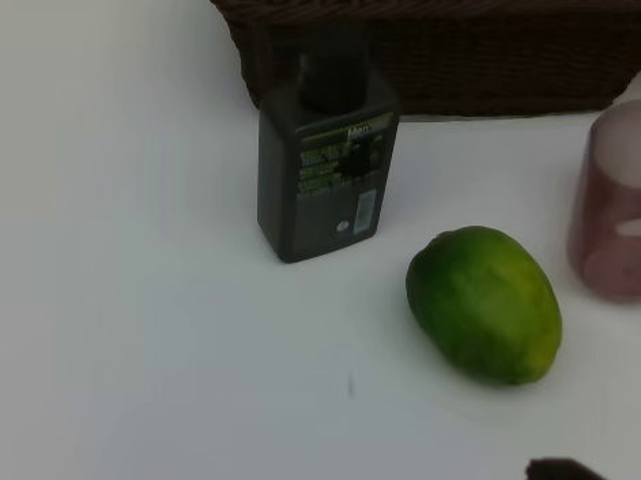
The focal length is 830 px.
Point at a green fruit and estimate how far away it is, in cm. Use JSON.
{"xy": [485, 305], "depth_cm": 32.8}
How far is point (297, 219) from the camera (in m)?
0.372
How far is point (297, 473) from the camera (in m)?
0.331
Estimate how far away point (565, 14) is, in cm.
39.3
